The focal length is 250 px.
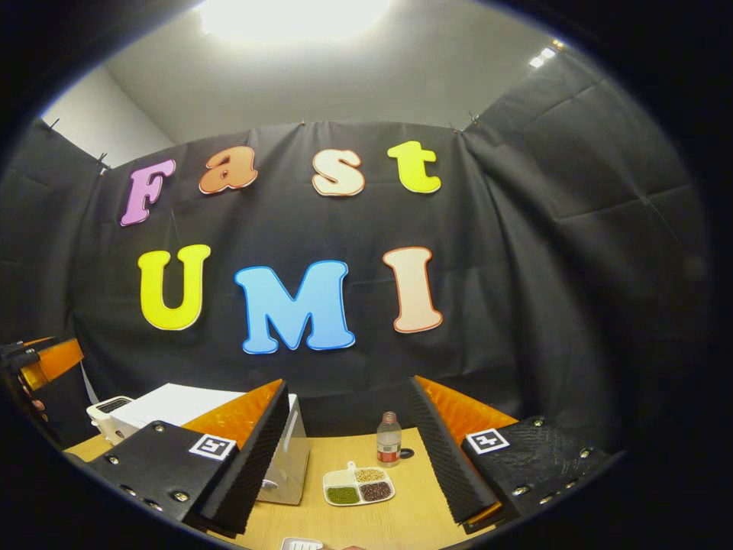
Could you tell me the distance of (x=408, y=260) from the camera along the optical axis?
2.625 feet

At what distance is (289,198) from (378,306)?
0.498 metres

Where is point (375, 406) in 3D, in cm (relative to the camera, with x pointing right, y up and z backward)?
(3.9, -48.3, -69.5)

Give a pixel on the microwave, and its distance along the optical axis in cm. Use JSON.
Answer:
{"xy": [172, 403], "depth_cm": 35.8}

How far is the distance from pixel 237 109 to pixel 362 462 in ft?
8.433

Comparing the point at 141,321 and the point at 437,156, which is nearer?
the point at 141,321

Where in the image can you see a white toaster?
(108, 409)

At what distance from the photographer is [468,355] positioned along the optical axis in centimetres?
75.1

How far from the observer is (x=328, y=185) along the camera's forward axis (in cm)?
78.8

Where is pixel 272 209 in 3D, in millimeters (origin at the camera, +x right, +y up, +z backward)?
(-302, 245, -736)

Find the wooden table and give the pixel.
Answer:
(418, 512)

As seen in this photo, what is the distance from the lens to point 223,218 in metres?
0.683

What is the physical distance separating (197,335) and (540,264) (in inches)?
44.52

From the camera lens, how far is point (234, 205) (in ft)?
2.298

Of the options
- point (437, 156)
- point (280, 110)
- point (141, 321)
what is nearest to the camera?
point (141, 321)

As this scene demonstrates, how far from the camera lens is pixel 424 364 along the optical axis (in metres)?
0.745

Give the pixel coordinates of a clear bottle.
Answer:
(389, 439)

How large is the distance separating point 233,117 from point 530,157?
7.163 feet

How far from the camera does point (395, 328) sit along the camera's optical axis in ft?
2.491

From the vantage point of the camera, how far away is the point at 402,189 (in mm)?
839

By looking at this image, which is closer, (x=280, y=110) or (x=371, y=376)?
(x=371, y=376)
